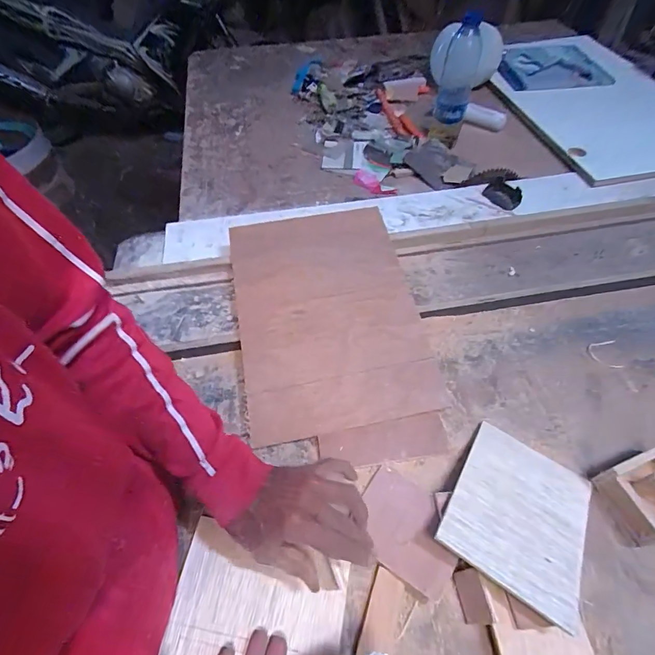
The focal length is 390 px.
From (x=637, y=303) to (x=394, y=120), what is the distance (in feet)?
2.109

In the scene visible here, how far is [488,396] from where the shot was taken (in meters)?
0.510

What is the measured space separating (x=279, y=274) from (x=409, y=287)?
0.653ft

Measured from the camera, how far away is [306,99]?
96.2 cm

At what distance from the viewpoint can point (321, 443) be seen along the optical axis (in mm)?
476

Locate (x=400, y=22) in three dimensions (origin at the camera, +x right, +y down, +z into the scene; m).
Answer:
(0.212, -0.886, 1.124)

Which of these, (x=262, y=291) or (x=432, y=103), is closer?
(x=262, y=291)

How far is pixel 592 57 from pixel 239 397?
3.777 ft

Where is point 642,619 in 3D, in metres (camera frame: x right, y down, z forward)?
(0.300, 0.279, 0.370)

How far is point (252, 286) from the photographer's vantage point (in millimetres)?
582

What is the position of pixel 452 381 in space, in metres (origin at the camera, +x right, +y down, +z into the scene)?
(0.169, 0.073, 0.525)

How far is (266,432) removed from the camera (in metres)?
0.480

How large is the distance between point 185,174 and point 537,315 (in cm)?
72.2

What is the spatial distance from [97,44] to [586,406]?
2333 mm

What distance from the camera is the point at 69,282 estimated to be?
0.295 metres

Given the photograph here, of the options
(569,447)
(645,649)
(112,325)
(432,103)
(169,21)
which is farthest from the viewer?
(169,21)

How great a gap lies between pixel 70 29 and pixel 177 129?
21.91 inches

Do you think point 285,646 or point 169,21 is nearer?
point 285,646

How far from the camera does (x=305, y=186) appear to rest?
2.574 ft

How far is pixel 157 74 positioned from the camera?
1.851 m

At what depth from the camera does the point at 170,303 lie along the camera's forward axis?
0.601m

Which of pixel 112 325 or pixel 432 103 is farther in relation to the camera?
pixel 432 103

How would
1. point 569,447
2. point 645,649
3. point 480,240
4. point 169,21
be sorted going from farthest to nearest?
point 169,21 → point 480,240 → point 569,447 → point 645,649
